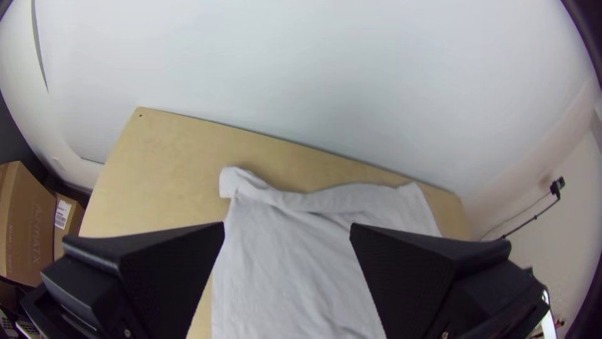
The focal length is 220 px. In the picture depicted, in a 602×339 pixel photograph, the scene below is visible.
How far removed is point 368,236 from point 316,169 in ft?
1.416

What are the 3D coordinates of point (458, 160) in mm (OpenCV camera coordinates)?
(628, -43, 612)

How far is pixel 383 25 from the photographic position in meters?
0.286

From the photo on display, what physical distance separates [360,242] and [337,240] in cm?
36.0

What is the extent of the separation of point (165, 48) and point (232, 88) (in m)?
0.168

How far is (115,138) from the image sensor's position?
515 mm

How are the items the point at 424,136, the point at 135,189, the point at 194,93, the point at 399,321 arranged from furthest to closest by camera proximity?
1. the point at 424,136
2. the point at 194,93
3. the point at 135,189
4. the point at 399,321

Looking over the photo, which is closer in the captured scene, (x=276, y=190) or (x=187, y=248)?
(x=187, y=248)

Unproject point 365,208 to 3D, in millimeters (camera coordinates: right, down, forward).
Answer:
(193, 91, 506)

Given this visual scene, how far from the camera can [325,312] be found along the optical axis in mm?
338

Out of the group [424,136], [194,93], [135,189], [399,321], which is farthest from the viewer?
[424,136]

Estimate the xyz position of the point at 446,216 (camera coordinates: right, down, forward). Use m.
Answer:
(0.595, 0.168, 0.637)

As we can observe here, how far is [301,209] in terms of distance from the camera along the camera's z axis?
441mm

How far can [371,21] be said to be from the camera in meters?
0.284

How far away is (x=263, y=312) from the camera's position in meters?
0.306

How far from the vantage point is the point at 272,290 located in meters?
0.333

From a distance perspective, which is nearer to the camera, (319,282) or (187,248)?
(187,248)

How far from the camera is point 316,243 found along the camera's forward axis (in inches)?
16.22

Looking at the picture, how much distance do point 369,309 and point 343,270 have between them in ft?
0.366

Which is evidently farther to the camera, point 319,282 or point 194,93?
point 194,93

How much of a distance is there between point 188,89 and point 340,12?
335 mm

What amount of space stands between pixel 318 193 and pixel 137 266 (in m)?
0.448

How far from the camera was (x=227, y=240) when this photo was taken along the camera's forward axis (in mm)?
353
